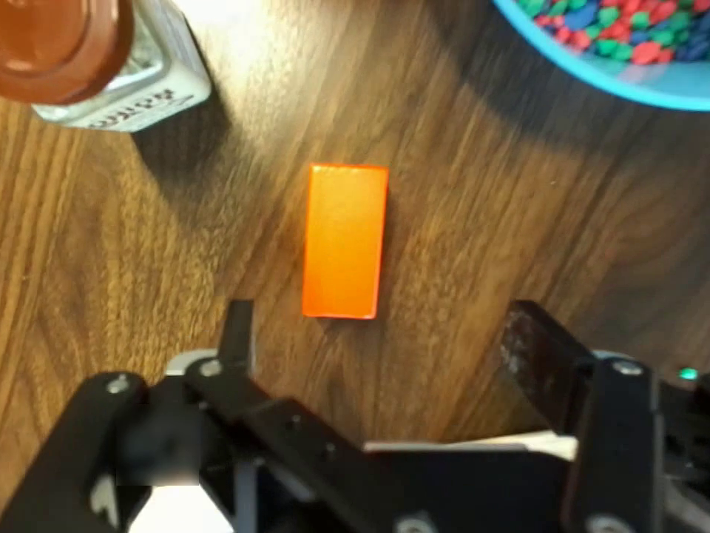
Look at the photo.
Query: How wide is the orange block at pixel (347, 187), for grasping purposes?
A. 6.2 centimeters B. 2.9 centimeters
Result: B
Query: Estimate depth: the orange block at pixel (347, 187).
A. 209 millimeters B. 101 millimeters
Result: A
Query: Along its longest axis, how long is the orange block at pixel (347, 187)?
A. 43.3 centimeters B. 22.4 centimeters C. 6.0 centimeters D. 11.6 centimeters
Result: C
